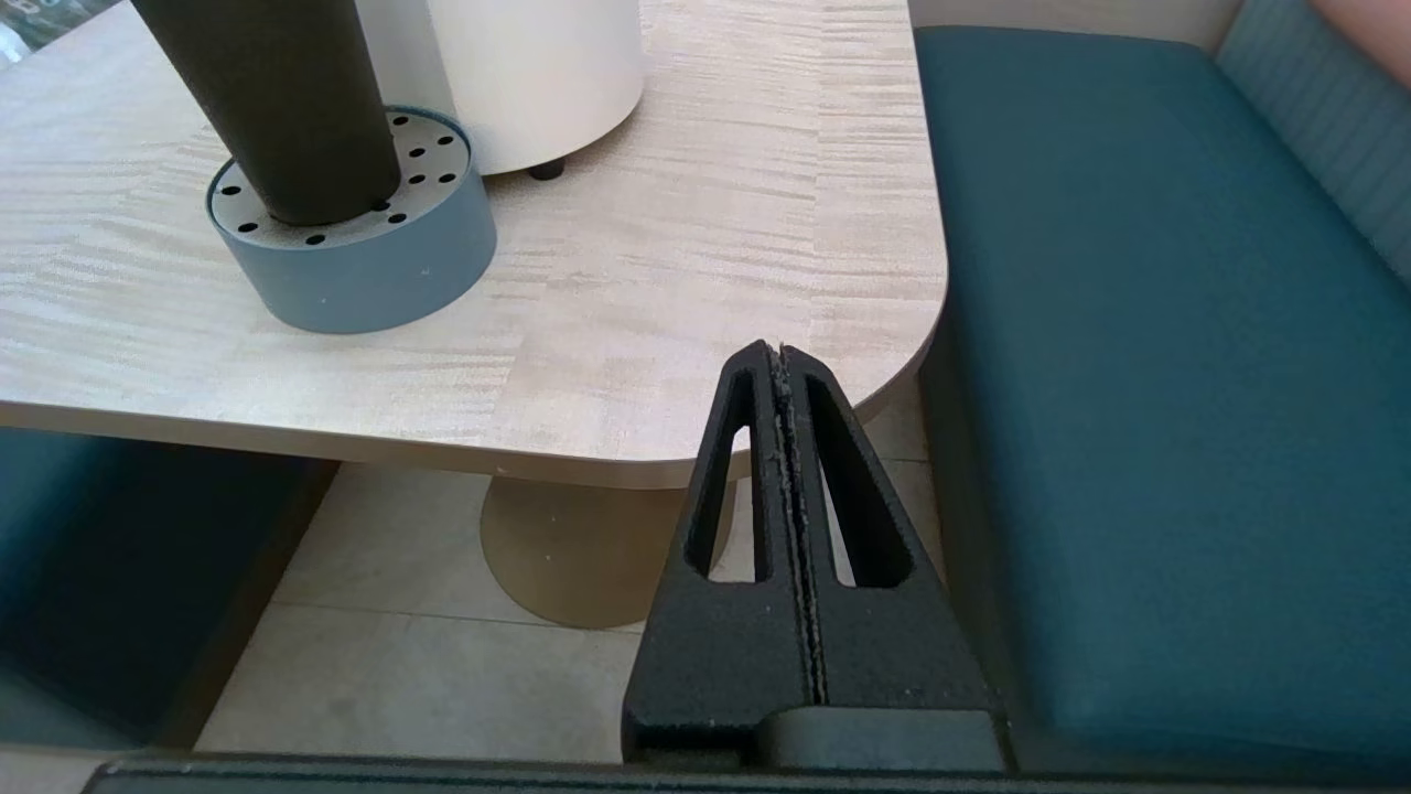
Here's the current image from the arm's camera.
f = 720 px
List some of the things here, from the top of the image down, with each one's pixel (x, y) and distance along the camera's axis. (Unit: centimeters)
white cylindrical container: [530, 83], 36.7 cm
dark cylinder: [290, 87], 26.8 cm
blue round holder: [413, 253], 32.0 cm
teal bench seat: [1166, 378], 69.9 cm

